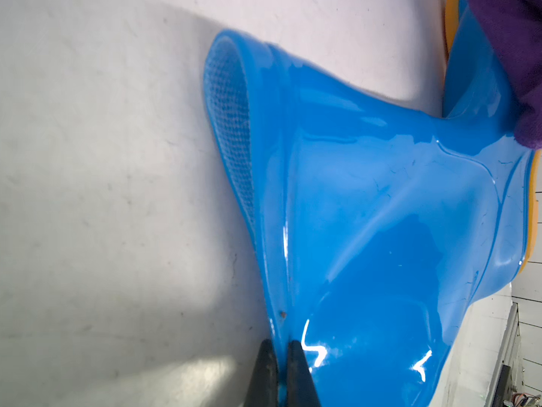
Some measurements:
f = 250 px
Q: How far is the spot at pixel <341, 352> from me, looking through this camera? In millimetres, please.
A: I'd estimate 113 millimetres.
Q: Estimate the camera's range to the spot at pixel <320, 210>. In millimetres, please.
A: 99 millimetres, roughly.
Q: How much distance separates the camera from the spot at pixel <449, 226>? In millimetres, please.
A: 166 millimetres or so.
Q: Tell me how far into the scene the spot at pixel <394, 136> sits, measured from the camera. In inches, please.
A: Close to 5.1 inches.
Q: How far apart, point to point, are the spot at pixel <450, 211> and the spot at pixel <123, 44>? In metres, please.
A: Looks like 0.190 metres.
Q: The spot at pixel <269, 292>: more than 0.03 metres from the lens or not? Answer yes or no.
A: Yes.
